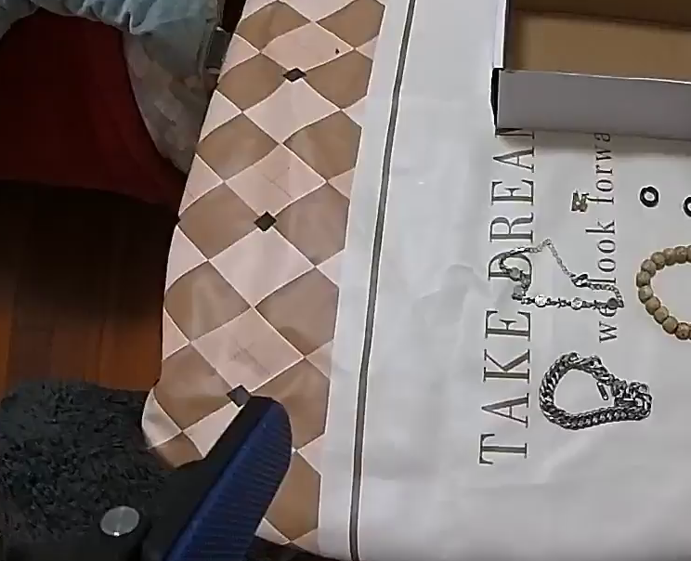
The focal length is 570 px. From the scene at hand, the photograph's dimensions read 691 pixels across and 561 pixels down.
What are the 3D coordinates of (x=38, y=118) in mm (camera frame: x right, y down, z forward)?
(-399, -186, 624)

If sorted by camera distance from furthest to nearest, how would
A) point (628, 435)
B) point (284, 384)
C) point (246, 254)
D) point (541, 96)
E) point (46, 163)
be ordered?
point (46, 163)
point (246, 254)
point (284, 384)
point (541, 96)
point (628, 435)

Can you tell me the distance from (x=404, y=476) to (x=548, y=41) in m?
0.334

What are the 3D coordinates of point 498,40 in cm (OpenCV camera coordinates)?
(9.0, -15.0, 32.3)

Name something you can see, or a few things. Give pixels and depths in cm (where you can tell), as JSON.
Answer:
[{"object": "thin silver necklace", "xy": [560, 283]}, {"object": "empty white cardboard box", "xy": [630, 46], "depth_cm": 37.7}, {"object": "checked tablecloth", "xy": [277, 167], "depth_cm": 41.3}, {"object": "chunky silver chain", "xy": [593, 395]}, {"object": "earring", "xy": [579, 200], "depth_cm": 35.5}]

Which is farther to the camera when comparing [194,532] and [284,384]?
[284,384]

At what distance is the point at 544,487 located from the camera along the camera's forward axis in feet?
1.024

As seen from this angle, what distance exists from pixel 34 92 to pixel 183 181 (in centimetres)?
22.3

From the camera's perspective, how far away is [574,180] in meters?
0.360

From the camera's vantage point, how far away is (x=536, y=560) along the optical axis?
0.995 feet

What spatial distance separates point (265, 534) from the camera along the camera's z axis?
0.342 metres

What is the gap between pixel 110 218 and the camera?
101.4cm

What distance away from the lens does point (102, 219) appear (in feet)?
3.336

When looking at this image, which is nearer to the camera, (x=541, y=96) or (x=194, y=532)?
(x=194, y=532)

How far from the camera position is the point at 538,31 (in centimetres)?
39.7

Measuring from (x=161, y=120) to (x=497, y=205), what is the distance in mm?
381

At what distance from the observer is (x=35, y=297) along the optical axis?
39.78 inches

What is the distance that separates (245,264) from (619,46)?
327 mm
